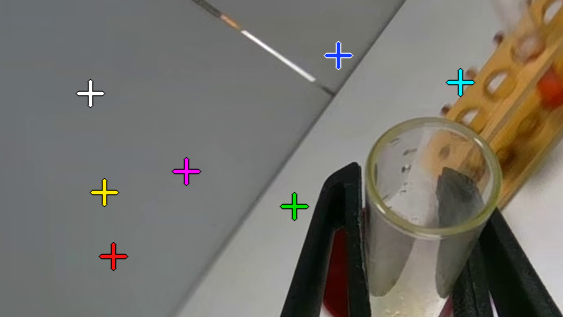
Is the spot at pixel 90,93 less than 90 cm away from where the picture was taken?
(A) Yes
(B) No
(A)
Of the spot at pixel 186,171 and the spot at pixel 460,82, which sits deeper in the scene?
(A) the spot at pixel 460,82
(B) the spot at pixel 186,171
(B)
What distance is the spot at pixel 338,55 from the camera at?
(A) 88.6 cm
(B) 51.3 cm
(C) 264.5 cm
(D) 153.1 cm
(B)
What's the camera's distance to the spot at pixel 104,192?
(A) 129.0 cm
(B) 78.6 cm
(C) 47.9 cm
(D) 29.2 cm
(C)
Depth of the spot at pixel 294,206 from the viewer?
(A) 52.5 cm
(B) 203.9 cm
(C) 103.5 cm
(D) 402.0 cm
(A)
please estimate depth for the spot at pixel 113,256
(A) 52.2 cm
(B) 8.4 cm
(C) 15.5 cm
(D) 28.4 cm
(A)
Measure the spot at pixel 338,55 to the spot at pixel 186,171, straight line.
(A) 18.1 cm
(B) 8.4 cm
(A)
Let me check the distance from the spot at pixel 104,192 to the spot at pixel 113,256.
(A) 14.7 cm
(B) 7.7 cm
(B)
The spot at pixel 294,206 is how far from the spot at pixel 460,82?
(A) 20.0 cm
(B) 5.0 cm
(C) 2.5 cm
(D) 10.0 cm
(A)
